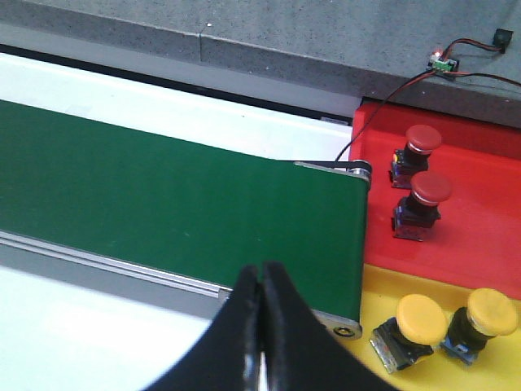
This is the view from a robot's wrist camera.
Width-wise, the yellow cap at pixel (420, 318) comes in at 1.4 inches.
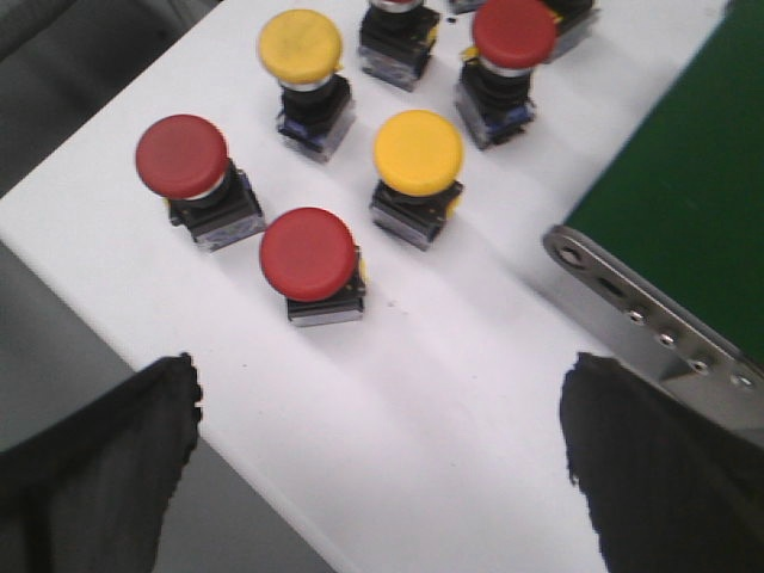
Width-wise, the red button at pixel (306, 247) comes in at 1.4 inches.
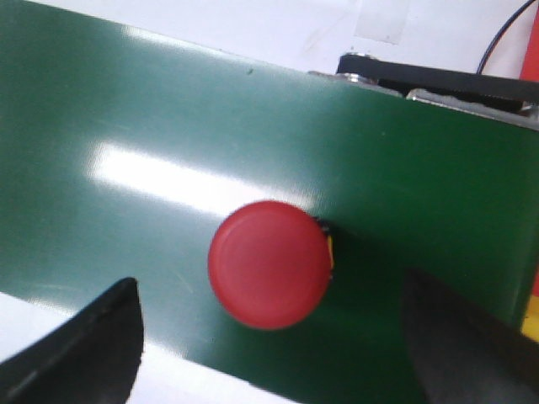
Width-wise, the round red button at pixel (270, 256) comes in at 1.4 inches.
